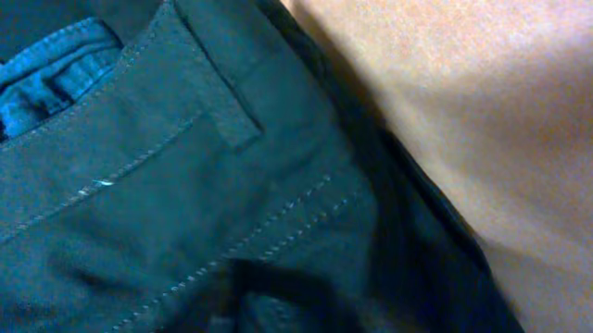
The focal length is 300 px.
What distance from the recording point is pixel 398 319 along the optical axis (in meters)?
0.06

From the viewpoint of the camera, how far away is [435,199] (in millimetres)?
119

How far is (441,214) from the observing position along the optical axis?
11.9 centimetres

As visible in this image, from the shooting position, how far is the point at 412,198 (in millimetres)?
118
